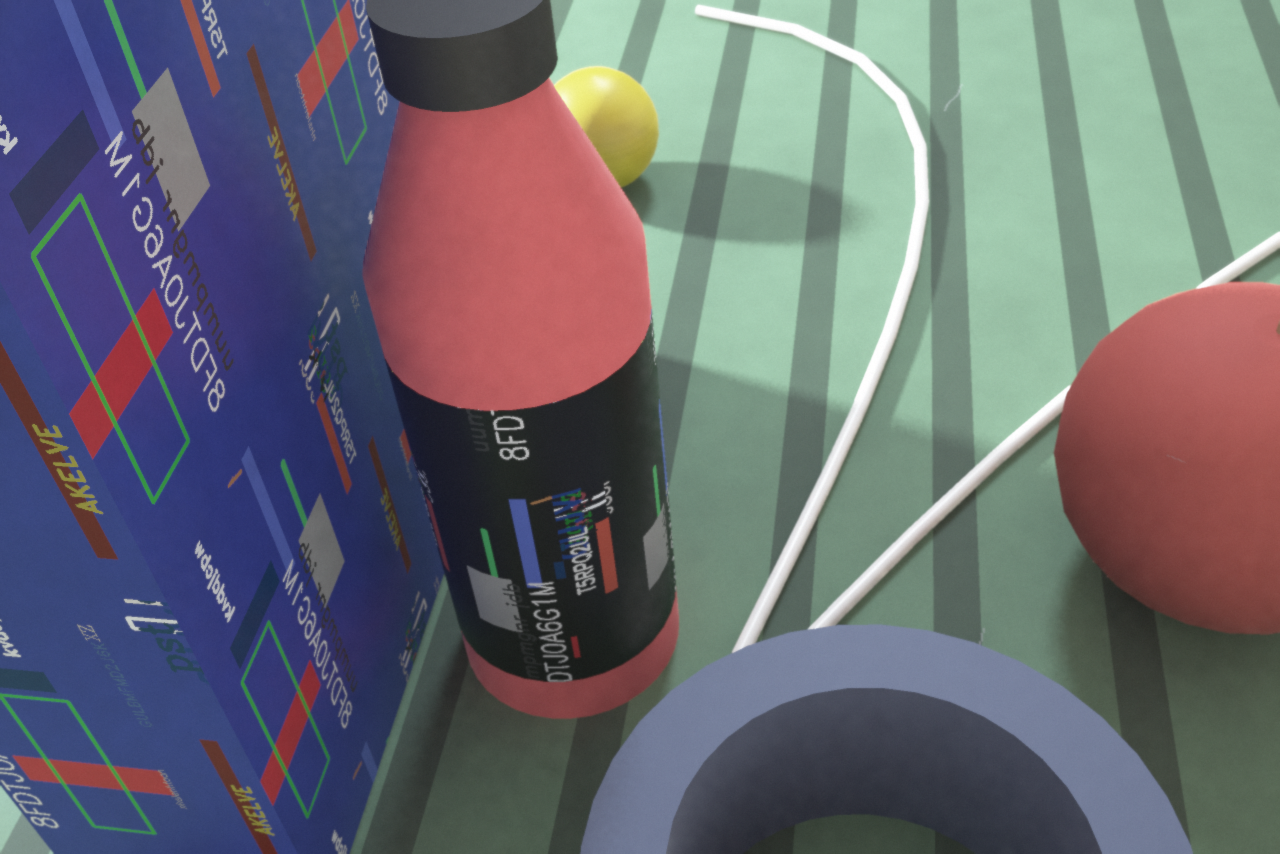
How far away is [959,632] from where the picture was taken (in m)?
0.321

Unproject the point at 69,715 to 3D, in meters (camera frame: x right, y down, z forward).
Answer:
(-0.103, 0.052, 0.237)

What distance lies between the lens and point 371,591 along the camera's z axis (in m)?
0.294

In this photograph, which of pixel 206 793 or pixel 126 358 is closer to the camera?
pixel 126 358

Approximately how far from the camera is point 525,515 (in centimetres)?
26.2

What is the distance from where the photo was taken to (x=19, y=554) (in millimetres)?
203

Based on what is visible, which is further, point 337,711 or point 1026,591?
point 1026,591

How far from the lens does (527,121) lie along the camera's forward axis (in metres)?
0.220

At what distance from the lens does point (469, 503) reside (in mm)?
263

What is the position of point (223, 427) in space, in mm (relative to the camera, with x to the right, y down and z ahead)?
(-70, 0, 221)

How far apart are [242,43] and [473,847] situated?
0.572ft

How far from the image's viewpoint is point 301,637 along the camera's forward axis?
25.8 centimetres

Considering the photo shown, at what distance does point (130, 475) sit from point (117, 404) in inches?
0.45

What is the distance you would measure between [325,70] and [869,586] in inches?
7.01

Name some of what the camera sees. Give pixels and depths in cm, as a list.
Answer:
- bottle [522,359]: 23.4 cm

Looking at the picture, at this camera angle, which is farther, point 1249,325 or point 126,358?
point 1249,325

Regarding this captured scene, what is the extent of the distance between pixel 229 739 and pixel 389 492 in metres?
0.081

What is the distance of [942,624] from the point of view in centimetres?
32.3
